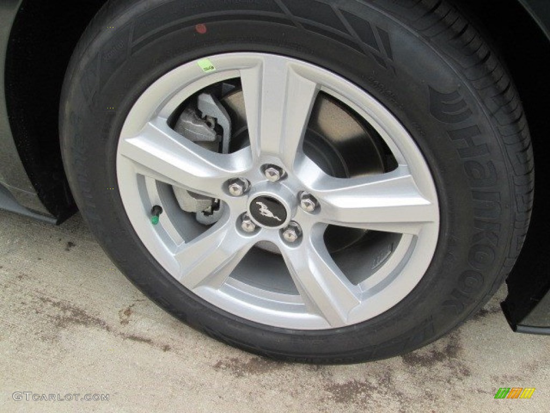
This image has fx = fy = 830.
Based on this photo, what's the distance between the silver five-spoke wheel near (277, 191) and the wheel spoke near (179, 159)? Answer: 14.2 cm
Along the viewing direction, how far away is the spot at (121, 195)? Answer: 118.8 cm
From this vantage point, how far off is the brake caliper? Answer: 118.1 cm
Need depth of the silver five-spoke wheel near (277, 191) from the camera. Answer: 113.3 cm
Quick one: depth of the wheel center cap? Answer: 115.9 cm
